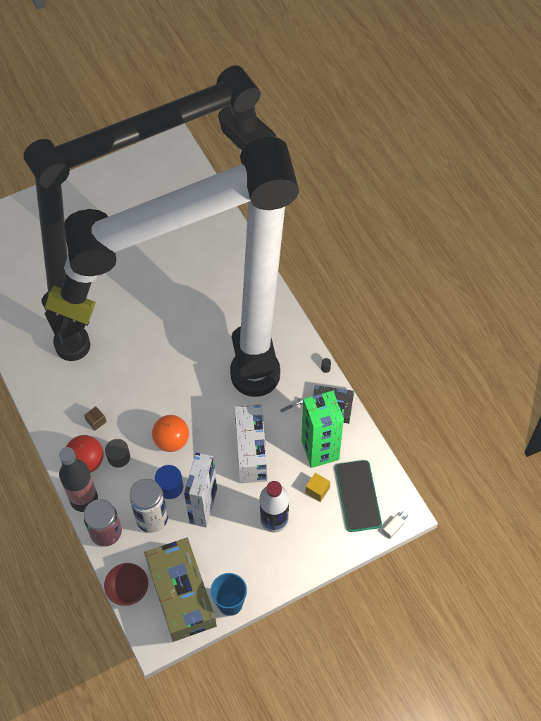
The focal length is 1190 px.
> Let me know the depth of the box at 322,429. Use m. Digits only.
2.38
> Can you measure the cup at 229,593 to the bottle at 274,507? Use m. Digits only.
0.21
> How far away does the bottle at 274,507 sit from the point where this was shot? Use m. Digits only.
2.36
